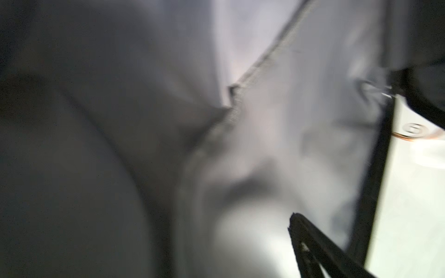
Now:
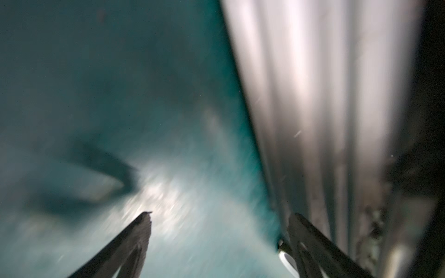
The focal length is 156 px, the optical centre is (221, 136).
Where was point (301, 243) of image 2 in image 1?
on the gripper
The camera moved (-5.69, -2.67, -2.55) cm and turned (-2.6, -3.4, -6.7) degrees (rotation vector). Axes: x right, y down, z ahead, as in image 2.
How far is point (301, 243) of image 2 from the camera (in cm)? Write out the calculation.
In image 1: it moves with the camera, so can't triangulate
Estimated depth ≈ 8.3 cm
